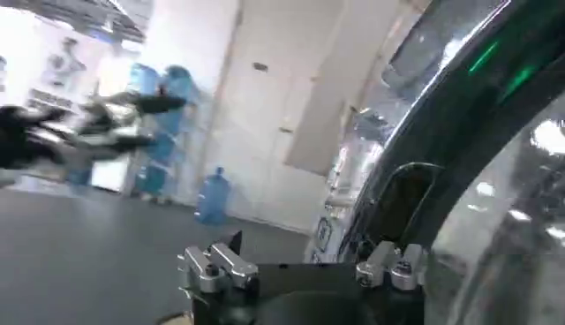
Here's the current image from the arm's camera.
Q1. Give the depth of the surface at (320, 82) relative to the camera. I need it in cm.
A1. 138.6 cm

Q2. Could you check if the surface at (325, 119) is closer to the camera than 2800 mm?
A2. yes

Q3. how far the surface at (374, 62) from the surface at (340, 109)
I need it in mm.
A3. 281 mm

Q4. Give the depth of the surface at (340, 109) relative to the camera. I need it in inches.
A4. 57.4 in

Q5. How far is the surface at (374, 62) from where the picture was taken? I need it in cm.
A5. 143.2 cm

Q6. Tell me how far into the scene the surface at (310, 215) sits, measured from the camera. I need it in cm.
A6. 365.7 cm

